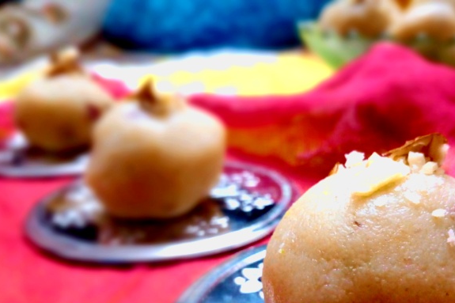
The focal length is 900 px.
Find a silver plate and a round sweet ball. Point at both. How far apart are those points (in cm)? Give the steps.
Silver plate: pixel (163, 239), depth ≈ 30.2 cm
Round sweet ball: pixel (385, 265), depth ≈ 17.5 cm
Gap across the image ≈ 6.1 cm
Depth gap = 30.2 - 17.5 = 12.7 cm
Total distance = √(gap across the image² + depth gap²) = √(6.1² + 12.7²) = 14.1 cm
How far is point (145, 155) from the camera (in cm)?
31.5
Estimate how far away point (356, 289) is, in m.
0.178
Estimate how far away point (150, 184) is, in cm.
31.9
